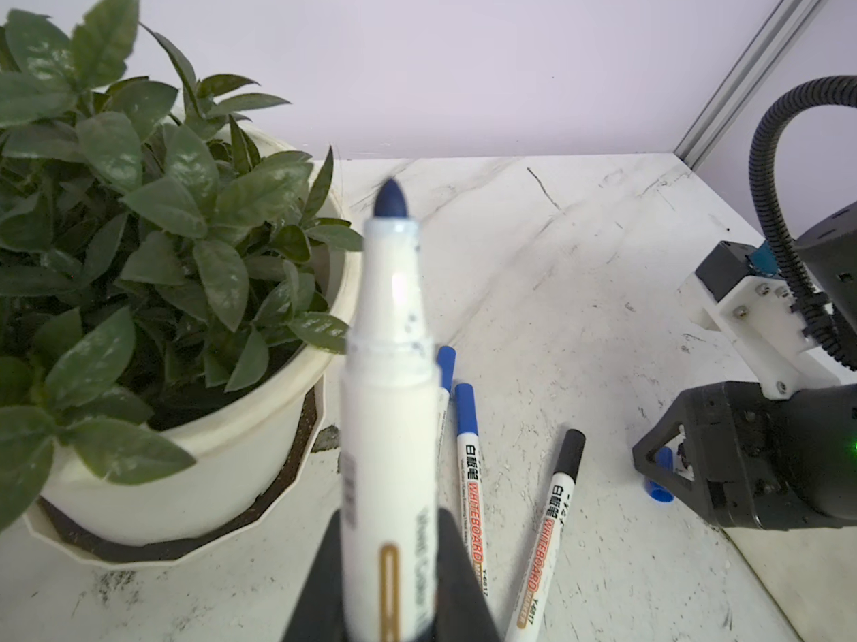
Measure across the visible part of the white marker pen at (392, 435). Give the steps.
Physical size: about 1.2 cm
Endpoints: (342, 435), (437, 435)
Size in the image = 437 - 342 = 95 px
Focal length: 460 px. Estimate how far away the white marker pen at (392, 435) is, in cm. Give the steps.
Distance = focal length * physical size / size in the image = 460 * 1.2 / 95 = 5.8 cm
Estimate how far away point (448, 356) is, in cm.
33.2
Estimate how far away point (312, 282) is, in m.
0.163
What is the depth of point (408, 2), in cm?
40.9
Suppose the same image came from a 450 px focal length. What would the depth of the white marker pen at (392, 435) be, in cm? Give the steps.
Distance = focal length * physical size / size in the image = 450 * 1.2 / 95 = 5.7 cm
